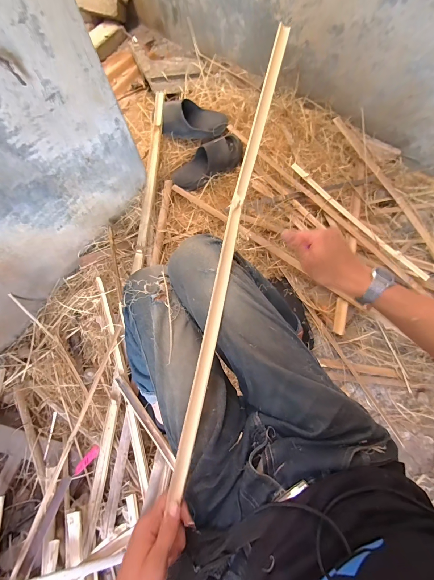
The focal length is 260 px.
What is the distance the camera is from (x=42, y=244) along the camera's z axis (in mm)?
748

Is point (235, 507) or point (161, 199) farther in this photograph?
point (161, 199)

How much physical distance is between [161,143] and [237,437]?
0.976 m

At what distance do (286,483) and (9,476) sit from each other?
2.735ft

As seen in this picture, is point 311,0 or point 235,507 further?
point 311,0

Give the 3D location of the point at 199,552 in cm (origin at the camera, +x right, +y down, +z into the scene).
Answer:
(-2.4, 36.6, 35.8)

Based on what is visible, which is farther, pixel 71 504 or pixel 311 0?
pixel 311 0

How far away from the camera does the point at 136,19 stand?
1.342m

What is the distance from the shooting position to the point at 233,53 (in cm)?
111.5

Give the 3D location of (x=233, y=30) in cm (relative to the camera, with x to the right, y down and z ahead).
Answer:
(6.7, -105.9, 104.9)

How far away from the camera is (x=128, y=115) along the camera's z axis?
44.41 inches

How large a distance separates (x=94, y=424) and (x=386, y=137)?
4.735ft

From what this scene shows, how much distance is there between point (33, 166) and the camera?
0.598m

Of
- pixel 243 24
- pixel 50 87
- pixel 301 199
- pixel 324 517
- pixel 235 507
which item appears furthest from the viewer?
pixel 243 24

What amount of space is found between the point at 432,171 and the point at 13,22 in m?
1.257

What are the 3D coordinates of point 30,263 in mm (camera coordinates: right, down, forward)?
(-554, -79, 763)

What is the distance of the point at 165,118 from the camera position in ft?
2.979

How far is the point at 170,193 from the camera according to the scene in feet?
3.111

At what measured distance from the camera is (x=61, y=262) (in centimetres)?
85.3

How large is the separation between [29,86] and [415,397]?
1207 millimetres

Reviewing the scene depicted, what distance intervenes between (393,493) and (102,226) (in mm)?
964

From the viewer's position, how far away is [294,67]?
1.018 metres

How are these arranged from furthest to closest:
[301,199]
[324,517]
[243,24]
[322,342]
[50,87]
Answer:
[243,24] > [301,199] > [322,342] > [50,87] > [324,517]
